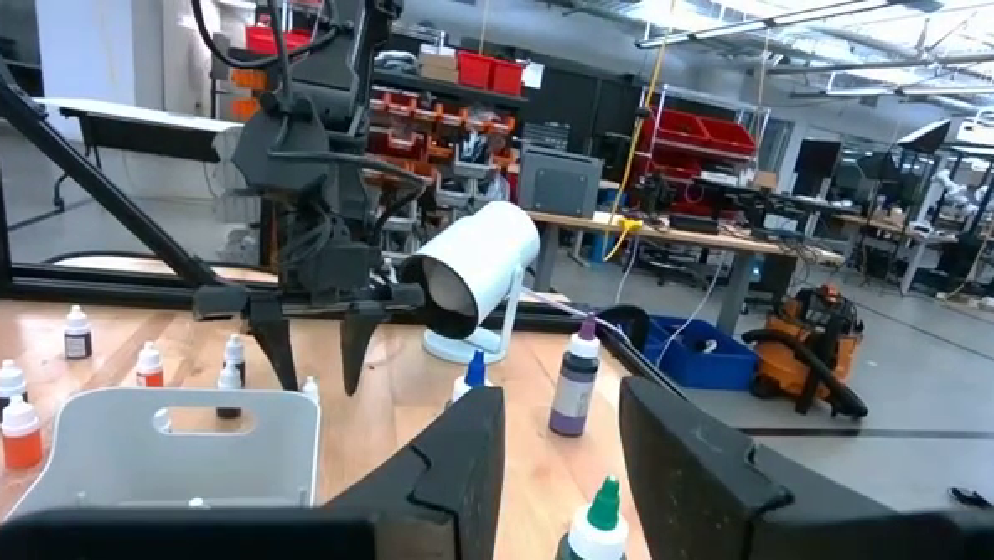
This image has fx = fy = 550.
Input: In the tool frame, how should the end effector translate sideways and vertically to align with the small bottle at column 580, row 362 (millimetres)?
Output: 51 mm right, 165 mm down
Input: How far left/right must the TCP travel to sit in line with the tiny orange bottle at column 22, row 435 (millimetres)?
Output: 328 mm left
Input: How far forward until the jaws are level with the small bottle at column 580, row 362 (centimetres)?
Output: about 34.2 cm
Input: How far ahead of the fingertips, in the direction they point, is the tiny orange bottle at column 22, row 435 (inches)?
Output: about 7.9 in
